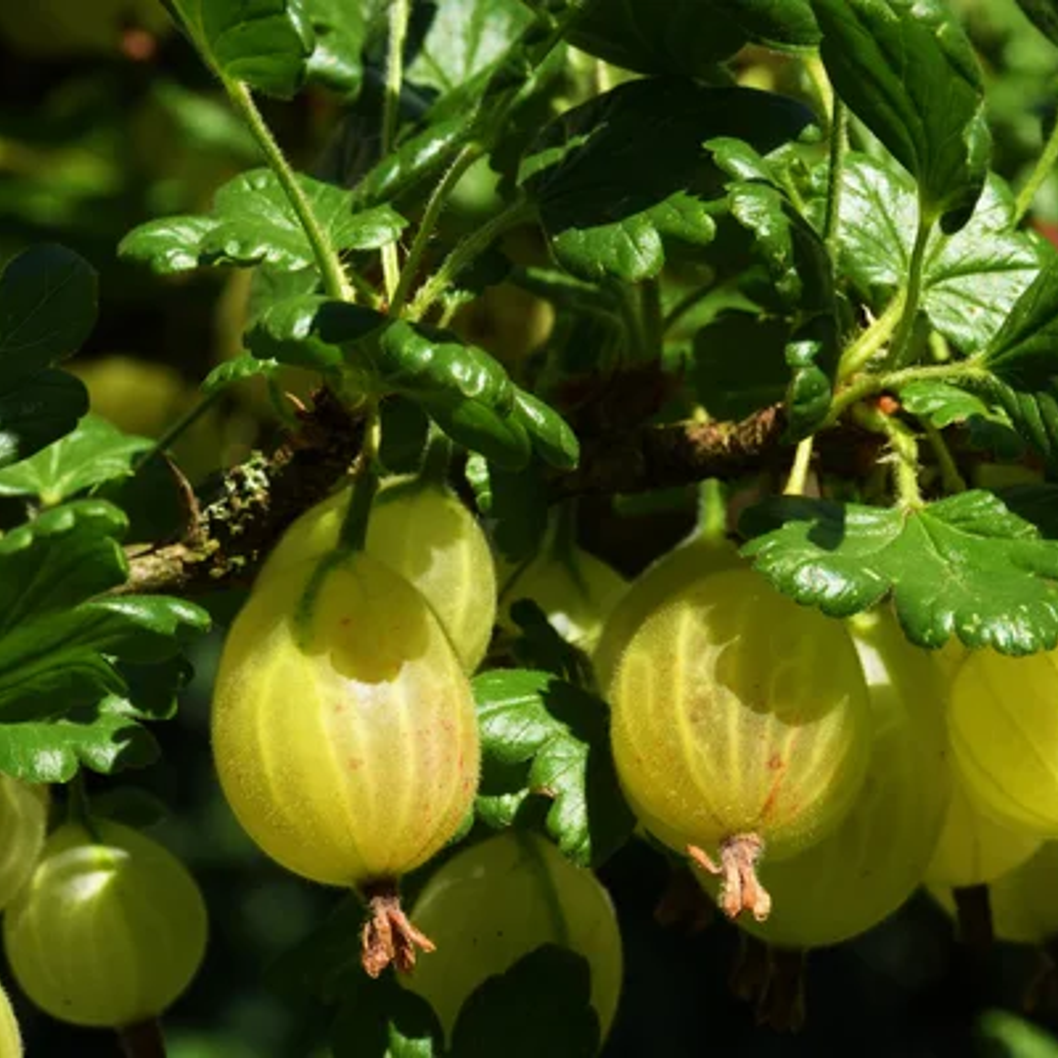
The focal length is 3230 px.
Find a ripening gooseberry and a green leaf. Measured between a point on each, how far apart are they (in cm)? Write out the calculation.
Ripening gooseberry: at (345, 731), depth: about 21.8 cm
Green leaf: at (932, 567), depth: about 22.3 cm
Gap across the image: about 4.2 cm
Depth gap = 22.3 - 21.8 = 0.5 cm
Straight-line distance = sqrt(gap across the image^2 + depth gap^2) = sqrt(4.2^2 + 0.5^2) = 4.2 cm
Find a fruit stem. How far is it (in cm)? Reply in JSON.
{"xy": [363, 488], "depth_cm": 23.1}
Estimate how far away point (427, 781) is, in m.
0.22
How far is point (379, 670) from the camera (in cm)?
22.1
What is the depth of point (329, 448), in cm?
23.7
